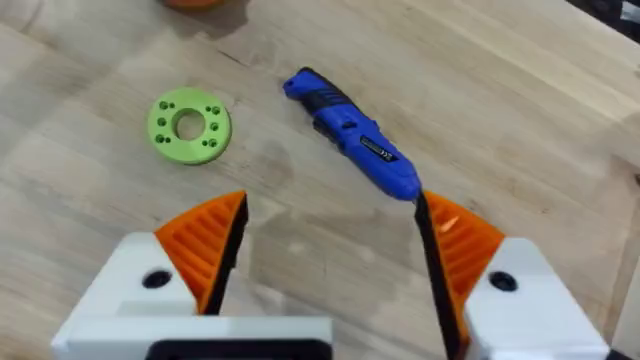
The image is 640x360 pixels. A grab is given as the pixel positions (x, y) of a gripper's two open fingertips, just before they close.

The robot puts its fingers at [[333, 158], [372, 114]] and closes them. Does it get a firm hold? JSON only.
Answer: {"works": true}

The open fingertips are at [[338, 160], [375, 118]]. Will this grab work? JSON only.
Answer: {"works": true}

